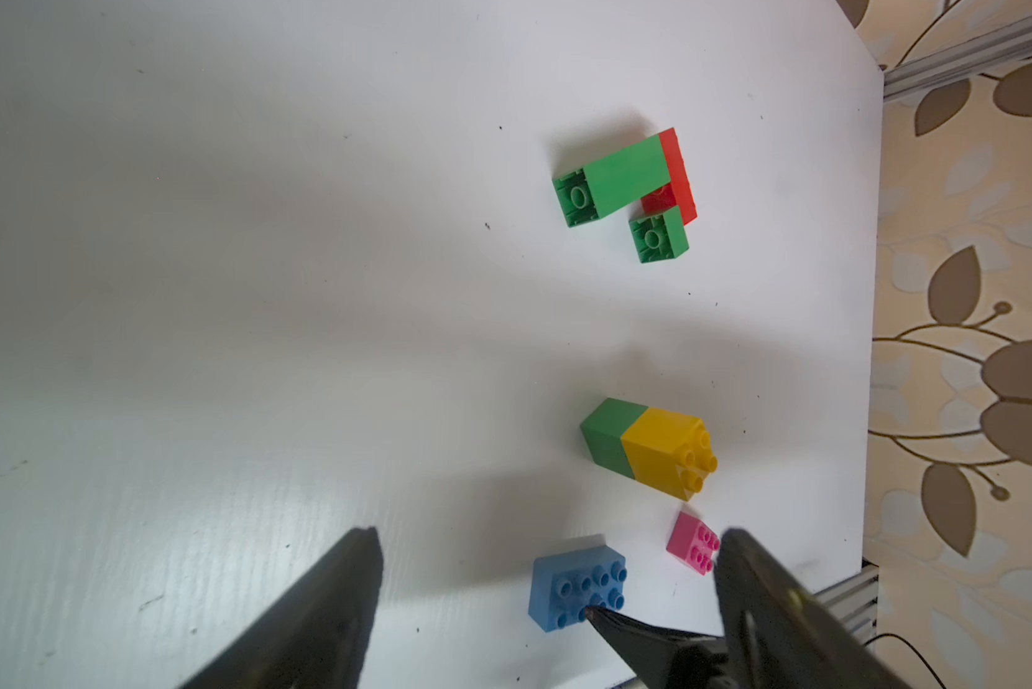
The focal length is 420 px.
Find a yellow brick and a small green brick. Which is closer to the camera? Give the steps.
Yellow brick: pixel (664, 441), depth ≈ 23.3 cm
Small green brick: pixel (660, 239), depth ≈ 29.4 cm
Compare the depths: 23.3 < 29.4
Closer: yellow brick
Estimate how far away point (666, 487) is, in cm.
23.9
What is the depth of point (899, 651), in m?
0.58
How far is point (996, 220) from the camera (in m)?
0.58
